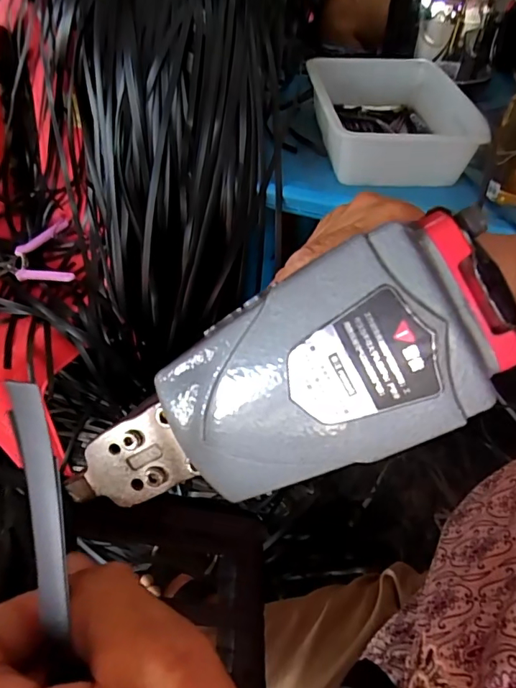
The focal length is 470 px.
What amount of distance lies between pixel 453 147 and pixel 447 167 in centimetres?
3.4

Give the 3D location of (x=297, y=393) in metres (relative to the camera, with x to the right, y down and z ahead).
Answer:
(0.011, 0.014, 0.132)

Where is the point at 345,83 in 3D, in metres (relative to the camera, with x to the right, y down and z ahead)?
(0.142, -0.423, 0.769)

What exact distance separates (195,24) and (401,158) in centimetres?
29.9

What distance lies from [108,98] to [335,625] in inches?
23.59

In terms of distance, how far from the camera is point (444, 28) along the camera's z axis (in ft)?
2.664

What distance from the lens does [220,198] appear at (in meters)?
0.650

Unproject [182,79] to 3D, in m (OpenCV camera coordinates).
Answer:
(-0.094, -0.330, 0.591)

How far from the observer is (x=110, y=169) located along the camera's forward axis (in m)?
0.611

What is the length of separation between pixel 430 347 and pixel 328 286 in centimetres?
3.1

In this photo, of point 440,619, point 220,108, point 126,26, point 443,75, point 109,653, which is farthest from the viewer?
point 443,75

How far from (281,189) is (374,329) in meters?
0.554

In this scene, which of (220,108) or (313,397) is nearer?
(313,397)

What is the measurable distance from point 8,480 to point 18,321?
555mm

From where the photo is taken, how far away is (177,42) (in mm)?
575

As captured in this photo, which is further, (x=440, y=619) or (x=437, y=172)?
(x=437, y=172)

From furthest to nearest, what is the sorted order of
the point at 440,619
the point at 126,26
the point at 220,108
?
the point at 220,108, the point at 126,26, the point at 440,619

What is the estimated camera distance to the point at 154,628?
4.90 inches

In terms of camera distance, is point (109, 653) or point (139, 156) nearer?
point (109, 653)

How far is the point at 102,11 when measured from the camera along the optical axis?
1.776ft

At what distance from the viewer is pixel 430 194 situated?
2.158 feet

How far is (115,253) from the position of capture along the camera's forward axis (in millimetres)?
671

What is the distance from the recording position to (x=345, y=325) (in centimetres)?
12.5
